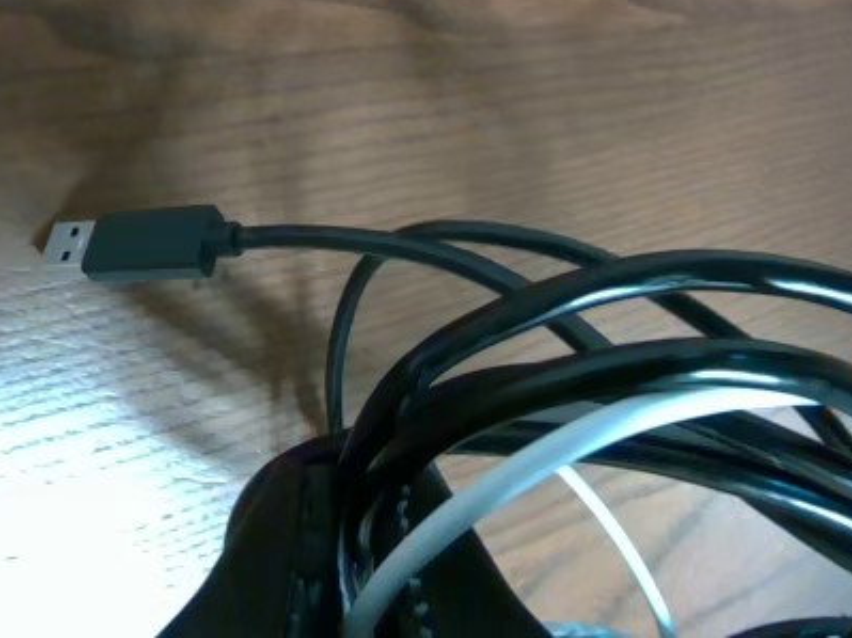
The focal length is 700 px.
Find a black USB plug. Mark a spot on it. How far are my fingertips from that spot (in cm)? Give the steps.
Where the fingertips would meet: pixel (352, 500), depth ~ 9.5 cm
Black USB plug: pixel (156, 244), depth ~ 14.8 cm
Ahead = object depth - fingertip depth = 14.8 - 9.5 = 5.3 cm
Right of the fingertips ~ -4.2 cm
Down from the fingertips ~ -3.6 cm
Total distance = sqrt(ahead**2 + right**2 + down**2) = sqrt(5.3**2 + (-4.2)**2 + (-3.6)**2) = 7.7 cm
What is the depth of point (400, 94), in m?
0.195
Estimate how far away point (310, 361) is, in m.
0.190
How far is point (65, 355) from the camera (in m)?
0.159
